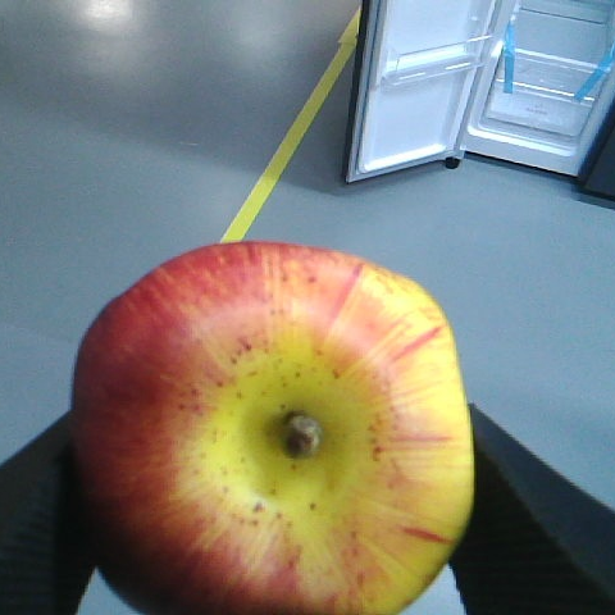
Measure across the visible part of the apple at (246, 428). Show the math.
Physical size ~ 6.4 cm
Edges: (72, 428), (470, 428)
Apparent size = 470 - 72 = 398 px
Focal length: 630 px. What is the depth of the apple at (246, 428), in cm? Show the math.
Distance = focal length * physical size / apparent size = 630 * 6.4 / 398 = 10.1 cm
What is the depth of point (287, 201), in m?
1.882
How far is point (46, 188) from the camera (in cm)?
190.9
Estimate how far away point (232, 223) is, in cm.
182.0
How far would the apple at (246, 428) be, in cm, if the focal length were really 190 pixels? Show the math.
Distance = focal length * physical size / apparent size = 190 * 6.4 / 398 = 3.1 cm
